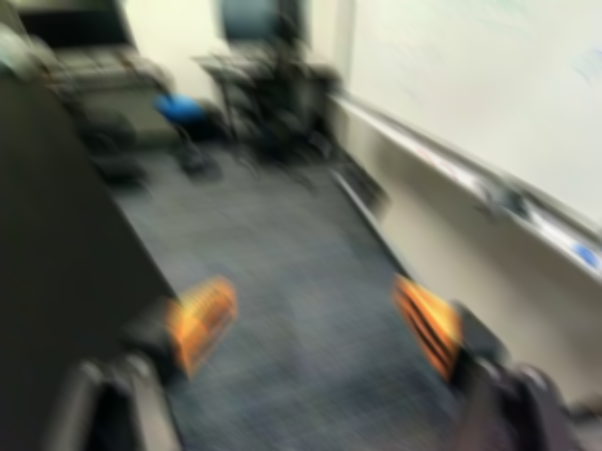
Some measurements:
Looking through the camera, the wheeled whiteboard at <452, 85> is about 71 cm away.
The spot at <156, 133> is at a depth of 269 cm.
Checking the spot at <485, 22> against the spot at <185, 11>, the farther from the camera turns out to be the spot at <185, 11>.
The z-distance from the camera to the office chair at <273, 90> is 183 cm.
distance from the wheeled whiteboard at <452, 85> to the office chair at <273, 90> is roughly 152 cm
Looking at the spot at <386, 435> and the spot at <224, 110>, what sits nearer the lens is the spot at <386, 435>.
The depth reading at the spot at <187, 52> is 225 cm.
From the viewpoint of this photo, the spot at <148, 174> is 215 cm away.
